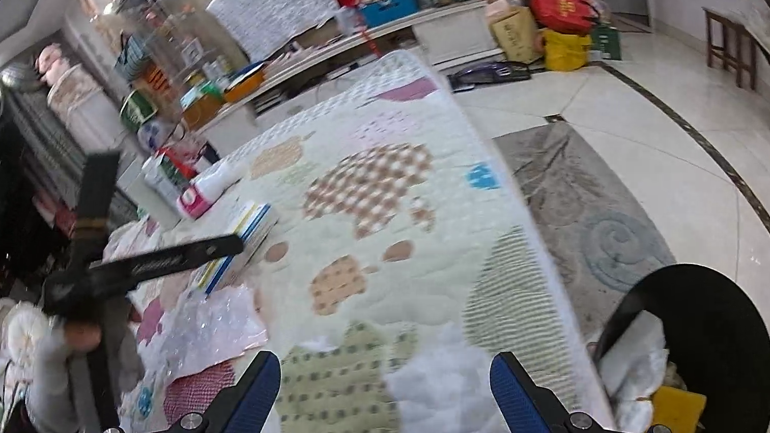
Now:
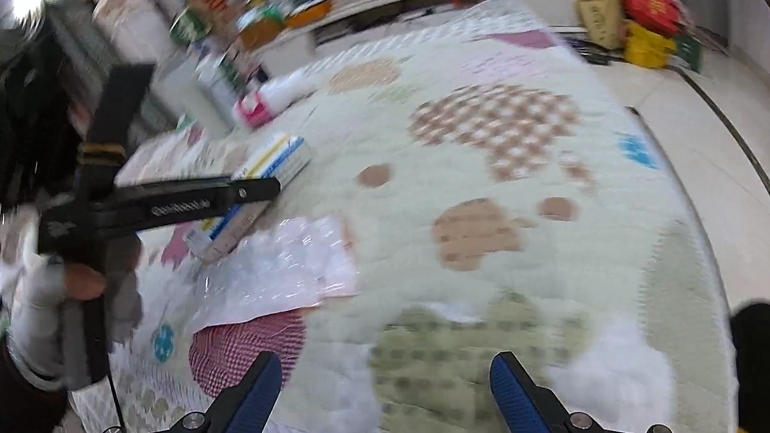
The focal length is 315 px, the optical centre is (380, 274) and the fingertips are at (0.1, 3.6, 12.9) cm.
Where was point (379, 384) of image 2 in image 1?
[279, 402]
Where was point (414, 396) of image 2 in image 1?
[298, 407]
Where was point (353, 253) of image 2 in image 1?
[261, 315]
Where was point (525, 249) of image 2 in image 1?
[371, 289]
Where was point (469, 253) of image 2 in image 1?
[333, 301]
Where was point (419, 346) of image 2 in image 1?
[300, 372]
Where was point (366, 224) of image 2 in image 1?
[269, 292]
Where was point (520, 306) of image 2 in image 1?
[366, 333]
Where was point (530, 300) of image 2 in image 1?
[373, 327]
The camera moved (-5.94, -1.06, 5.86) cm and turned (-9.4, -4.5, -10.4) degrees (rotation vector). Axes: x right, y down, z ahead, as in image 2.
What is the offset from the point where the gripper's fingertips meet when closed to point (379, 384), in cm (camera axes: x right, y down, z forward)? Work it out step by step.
Match in image 1: (279, 402)
Lens distortion: too large to triangulate
Depth ~ 13.3 cm
Right of the camera ~ 0.0 cm
Down from the camera ~ 4.9 cm
Offset = (right, down, depth) - fingertips = (0.0, 4.9, 13.3) - (0.1, 3.6, 12.9) = (-0.1, 1.3, 0.4) cm
Would closing now pinch that exact spot? maybe
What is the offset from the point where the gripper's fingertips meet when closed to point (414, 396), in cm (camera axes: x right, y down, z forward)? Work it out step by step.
Match in image 1: (298, 407)
Lens distortion: too large to triangulate
Depth ~ 12.5 cm
Right of the camera ~ 1.4 cm
Down from the camera ~ 5.1 cm
Offset = (right, down, depth) - fingertips = (1.4, 5.1, 12.5) - (0.1, 3.6, 12.9) = (1.3, 1.5, -0.4) cm
Would closing now pinch that exact spot? maybe
